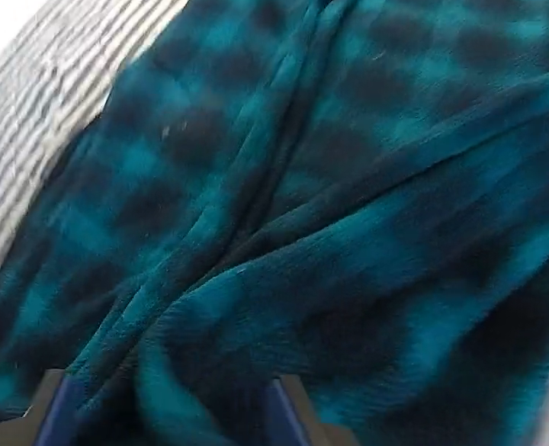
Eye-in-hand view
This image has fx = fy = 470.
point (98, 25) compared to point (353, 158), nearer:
Point (353, 158).
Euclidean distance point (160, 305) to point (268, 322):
0.06 m.
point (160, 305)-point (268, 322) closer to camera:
Point (268, 322).
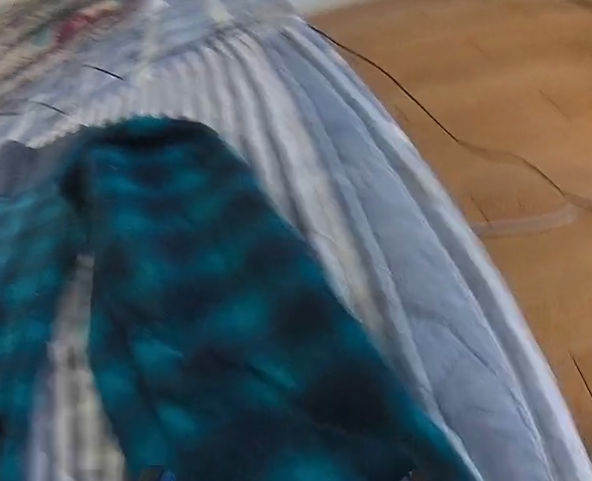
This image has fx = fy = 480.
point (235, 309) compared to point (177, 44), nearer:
Point (235, 309).
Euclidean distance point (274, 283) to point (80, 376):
0.14 m.
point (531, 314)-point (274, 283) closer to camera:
Point (274, 283).
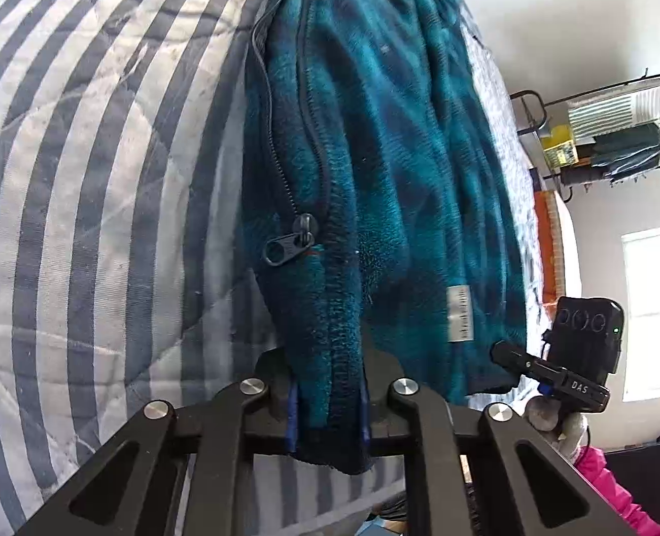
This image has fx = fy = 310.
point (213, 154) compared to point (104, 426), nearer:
Point (104, 426).
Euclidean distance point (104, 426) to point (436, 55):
0.35 m.
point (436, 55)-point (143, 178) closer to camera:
Point (143, 178).
